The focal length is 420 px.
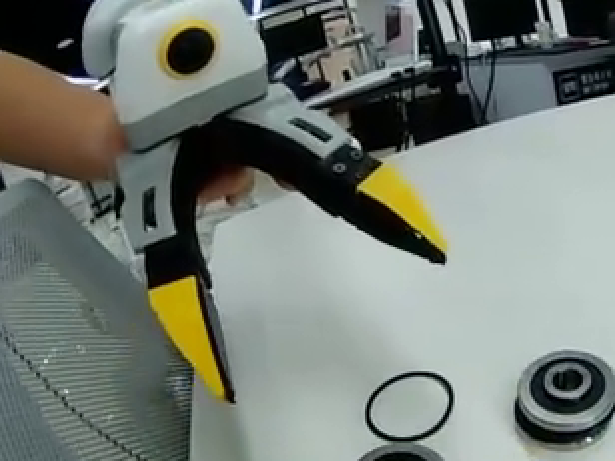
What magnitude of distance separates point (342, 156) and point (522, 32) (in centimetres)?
272.3

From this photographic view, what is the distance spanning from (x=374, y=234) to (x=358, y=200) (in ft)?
0.055

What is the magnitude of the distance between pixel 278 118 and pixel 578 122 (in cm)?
51.1

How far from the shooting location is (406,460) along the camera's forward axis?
13.5 cm

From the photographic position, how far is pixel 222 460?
193 mm

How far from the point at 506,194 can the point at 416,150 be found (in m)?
0.257

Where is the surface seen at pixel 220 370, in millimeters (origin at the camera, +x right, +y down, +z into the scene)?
(-32, 47, 141)

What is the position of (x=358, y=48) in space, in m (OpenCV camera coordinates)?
(0.432, -1.838, 3.991)

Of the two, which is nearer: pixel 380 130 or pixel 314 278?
pixel 314 278

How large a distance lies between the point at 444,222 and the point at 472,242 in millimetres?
51

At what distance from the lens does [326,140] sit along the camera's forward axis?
19.7cm

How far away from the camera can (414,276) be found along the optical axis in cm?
28.7

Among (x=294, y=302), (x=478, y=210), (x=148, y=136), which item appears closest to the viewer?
(x=148, y=136)

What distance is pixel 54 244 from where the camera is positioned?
279mm

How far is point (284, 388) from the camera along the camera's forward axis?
0.750ft

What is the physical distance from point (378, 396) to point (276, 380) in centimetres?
6.8

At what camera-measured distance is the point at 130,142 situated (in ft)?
0.626

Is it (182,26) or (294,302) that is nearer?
(182,26)

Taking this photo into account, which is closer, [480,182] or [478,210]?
[478,210]

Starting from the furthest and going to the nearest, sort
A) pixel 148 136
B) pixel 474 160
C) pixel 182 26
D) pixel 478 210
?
1. pixel 474 160
2. pixel 478 210
3. pixel 148 136
4. pixel 182 26

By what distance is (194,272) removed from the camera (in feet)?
0.517

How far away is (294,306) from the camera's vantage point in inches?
12.20

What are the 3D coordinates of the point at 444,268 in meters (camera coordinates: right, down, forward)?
(0.094, 0.026, 0.282)
